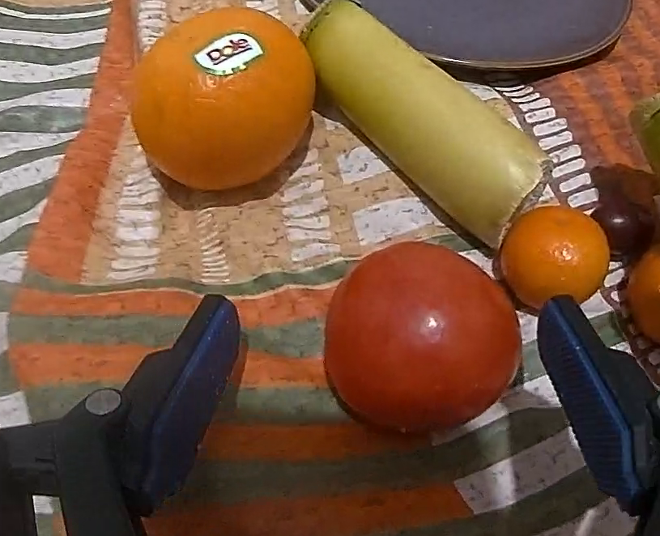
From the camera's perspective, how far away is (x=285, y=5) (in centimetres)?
21.3

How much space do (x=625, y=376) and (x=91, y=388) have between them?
4.77 inches

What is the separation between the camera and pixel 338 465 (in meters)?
0.11

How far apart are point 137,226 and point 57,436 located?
10.6 centimetres

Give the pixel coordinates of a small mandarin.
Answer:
(554, 256)

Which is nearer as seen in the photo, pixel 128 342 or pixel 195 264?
pixel 128 342

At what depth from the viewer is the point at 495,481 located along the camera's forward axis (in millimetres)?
109

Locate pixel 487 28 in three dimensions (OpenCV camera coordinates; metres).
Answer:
(0.071, -0.109, 0.201)

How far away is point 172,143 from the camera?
0.15 metres

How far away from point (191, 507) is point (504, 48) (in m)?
0.21

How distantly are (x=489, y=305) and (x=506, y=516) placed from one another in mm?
51

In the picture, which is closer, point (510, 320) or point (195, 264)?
point (510, 320)

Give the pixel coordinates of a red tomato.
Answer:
(423, 335)

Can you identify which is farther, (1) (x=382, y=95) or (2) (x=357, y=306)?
(1) (x=382, y=95)

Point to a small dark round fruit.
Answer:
(625,214)

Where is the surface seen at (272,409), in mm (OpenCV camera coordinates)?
(-15, 37, 125)

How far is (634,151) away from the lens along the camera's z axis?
17.0cm

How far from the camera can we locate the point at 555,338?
0.10m

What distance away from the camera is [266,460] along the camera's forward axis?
0.362 feet

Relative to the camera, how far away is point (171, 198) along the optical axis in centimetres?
17.1
